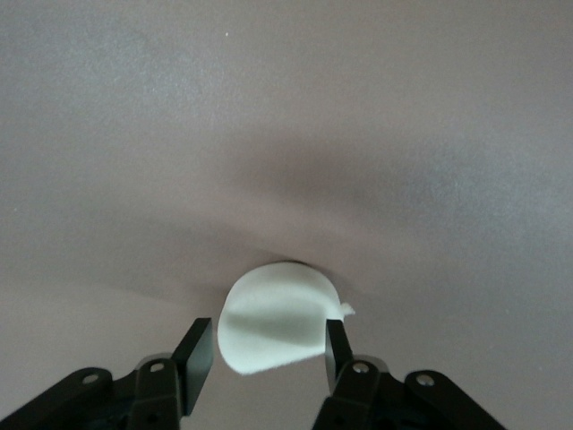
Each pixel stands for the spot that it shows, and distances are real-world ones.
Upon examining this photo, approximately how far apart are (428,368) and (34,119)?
257mm

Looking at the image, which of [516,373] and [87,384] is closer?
[87,384]

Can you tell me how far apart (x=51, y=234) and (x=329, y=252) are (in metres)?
0.150

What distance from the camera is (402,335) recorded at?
0.205 meters

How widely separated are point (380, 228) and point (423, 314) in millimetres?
60

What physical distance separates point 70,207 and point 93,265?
1.33 inches

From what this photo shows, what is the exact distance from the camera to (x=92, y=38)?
6.35 inches

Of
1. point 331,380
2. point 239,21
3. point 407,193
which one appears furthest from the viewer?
point 407,193

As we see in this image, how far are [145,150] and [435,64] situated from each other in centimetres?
14.9

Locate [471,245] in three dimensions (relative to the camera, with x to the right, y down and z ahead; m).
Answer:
(0.101, 0.014, 0.191)

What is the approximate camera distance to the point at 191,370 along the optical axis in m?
0.127

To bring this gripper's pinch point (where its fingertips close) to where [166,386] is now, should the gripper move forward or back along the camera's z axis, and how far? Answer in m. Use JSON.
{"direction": "back", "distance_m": 0.062}

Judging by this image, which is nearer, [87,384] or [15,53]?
[87,384]

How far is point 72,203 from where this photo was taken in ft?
0.595

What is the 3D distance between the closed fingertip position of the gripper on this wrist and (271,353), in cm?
0.6

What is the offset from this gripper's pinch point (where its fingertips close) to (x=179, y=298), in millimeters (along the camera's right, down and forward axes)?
(-52, -17, 32)

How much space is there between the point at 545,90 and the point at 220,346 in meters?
0.205

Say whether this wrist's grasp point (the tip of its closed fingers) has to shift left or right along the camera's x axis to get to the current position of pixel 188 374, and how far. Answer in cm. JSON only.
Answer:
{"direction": "left", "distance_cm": 2.6}

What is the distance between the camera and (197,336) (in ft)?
0.460

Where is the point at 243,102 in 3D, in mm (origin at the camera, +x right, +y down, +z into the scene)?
(-23, -57, 170)

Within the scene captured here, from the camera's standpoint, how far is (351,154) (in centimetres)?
17.7

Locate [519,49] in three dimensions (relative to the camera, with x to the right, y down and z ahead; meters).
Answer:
(0.111, -0.082, 0.166)

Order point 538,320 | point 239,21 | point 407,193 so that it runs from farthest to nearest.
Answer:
point 538,320 > point 407,193 > point 239,21

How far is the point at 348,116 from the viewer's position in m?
0.173

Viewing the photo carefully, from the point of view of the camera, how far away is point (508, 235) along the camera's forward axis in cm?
19.0

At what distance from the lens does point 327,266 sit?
19.3 centimetres

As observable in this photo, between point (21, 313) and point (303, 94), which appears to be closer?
point (303, 94)
